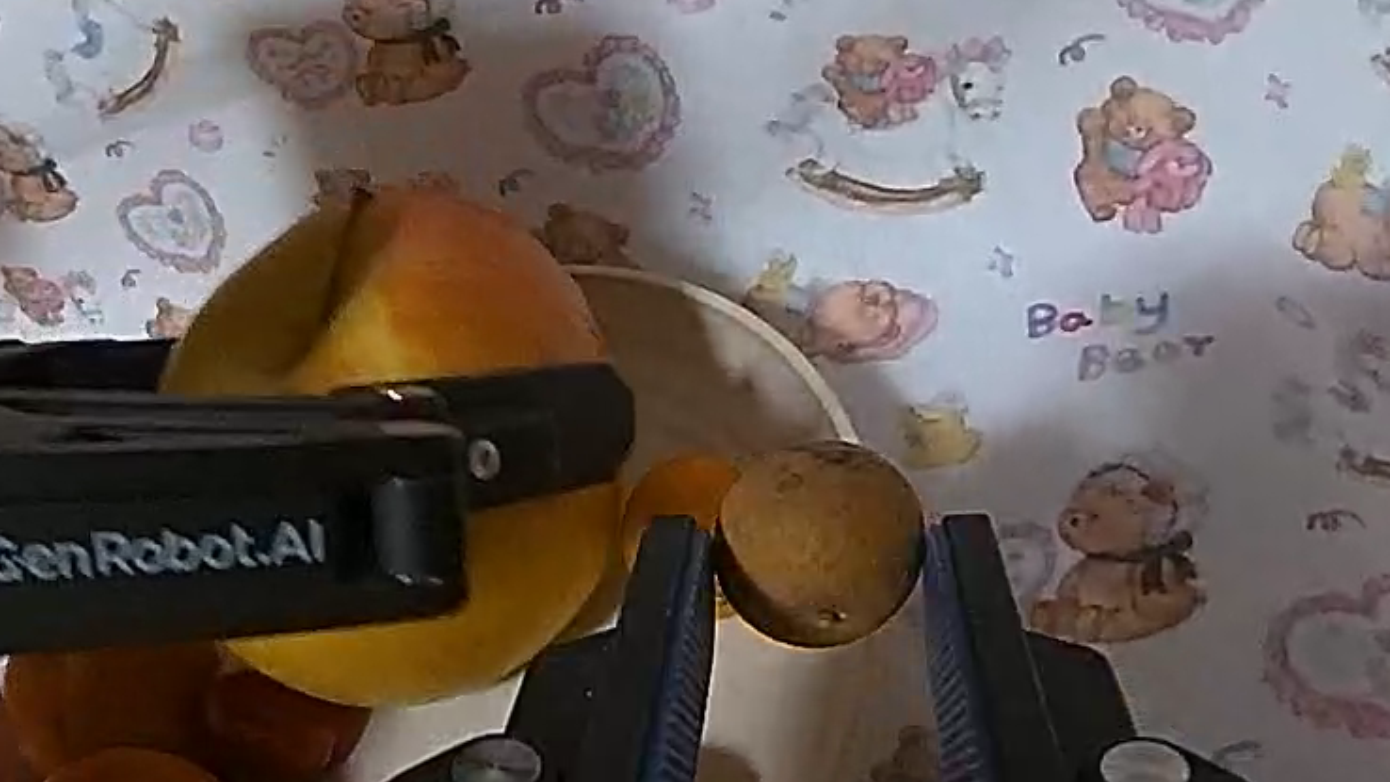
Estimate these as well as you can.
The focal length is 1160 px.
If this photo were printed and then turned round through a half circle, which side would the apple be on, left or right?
Right

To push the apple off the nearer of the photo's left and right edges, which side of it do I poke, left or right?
Right

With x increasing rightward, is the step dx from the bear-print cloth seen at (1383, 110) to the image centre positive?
No

